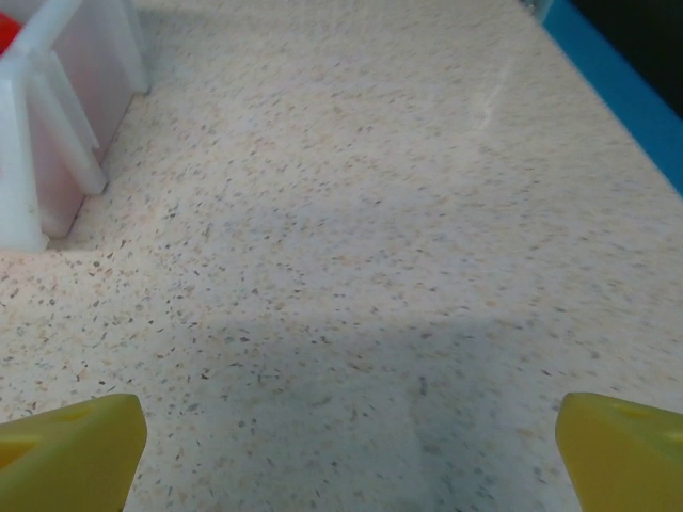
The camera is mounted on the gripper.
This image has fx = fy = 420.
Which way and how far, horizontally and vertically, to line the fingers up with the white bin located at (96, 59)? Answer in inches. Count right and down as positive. (-5.2, -2.8)
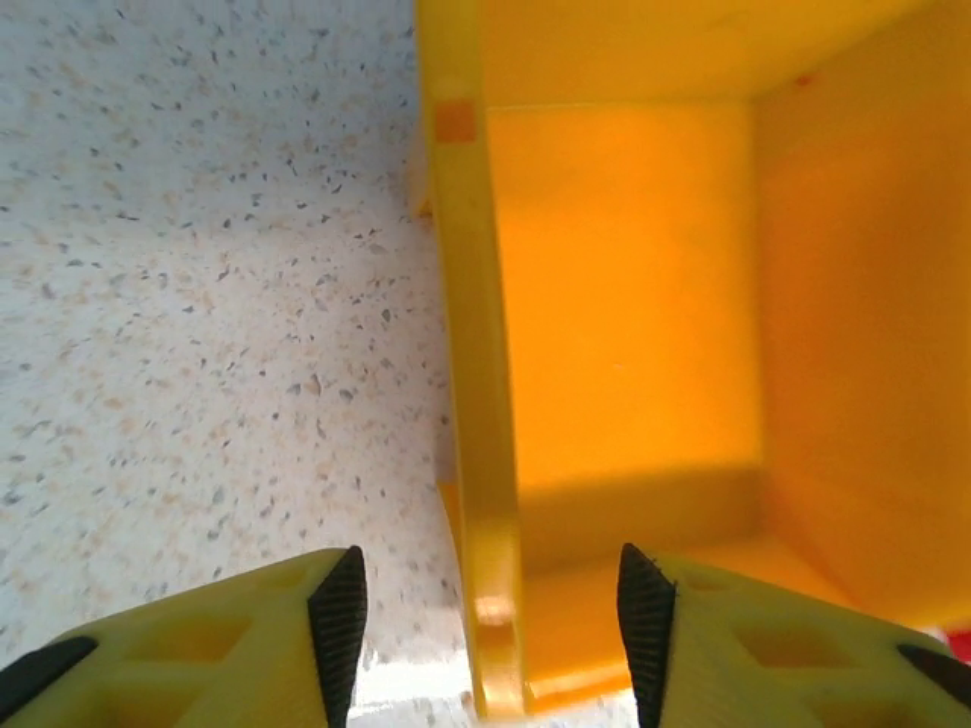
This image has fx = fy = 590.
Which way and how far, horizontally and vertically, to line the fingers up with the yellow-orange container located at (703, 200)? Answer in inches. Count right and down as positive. (2.5, -1.4)
